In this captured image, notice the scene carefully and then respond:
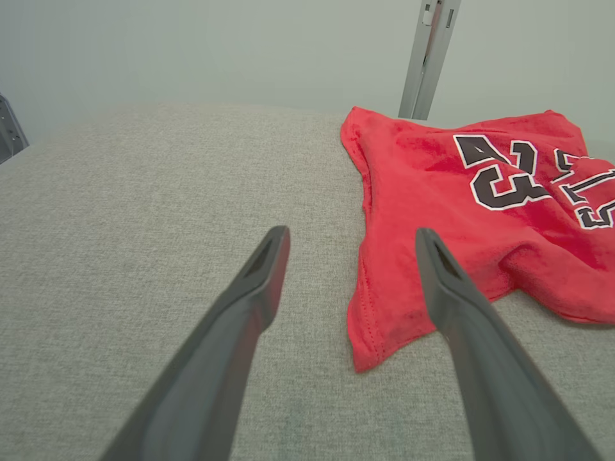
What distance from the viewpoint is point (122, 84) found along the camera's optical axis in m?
0.761

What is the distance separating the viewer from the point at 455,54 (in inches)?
25.36

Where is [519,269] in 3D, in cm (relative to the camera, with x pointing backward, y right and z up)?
(-18.8, 13.8, -2.5)

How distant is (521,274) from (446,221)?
6.2cm

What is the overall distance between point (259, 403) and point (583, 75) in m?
0.943

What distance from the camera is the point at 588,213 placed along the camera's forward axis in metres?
0.226

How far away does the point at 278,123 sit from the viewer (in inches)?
15.43

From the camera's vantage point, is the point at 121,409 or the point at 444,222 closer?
the point at 121,409

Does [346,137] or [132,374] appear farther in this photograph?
[346,137]

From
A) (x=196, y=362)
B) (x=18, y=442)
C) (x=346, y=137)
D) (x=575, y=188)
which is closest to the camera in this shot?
(x=196, y=362)

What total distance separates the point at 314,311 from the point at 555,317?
0.526 feet

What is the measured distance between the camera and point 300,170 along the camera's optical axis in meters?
0.303

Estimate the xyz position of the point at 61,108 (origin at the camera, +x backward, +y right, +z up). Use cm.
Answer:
(-81.7, -61.6, 30.7)

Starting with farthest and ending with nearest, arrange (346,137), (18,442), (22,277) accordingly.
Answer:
1. (346,137)
2. (22,277)
3. (18,442)

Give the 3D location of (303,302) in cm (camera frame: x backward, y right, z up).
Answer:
(-19.9, -0.2, -4.5)

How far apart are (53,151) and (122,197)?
0.471 ft

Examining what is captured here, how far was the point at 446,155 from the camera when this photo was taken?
0.294 m

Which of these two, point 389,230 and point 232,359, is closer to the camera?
point 232,359

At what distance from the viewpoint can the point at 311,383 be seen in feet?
0.551

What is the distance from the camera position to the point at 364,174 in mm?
290

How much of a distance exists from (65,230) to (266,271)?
0.226m

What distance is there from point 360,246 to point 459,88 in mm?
674

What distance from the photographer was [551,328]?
0.185 m
